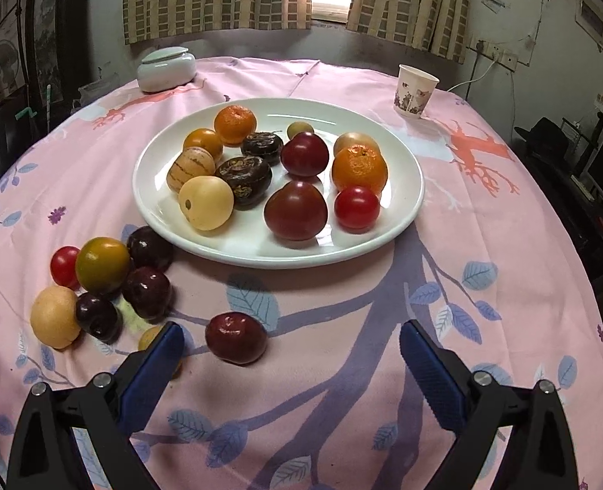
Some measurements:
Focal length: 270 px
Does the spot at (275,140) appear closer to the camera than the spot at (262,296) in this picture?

no

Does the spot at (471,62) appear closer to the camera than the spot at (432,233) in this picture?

no

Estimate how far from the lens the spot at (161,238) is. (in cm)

roughly 15.7cm

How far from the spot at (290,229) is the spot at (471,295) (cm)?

roughly 14.2cm

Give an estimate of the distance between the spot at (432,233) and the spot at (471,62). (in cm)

roughly 112.3cm

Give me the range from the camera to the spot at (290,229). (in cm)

roughly 16.2cm

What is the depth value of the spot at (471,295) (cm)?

roughly 16.6cm

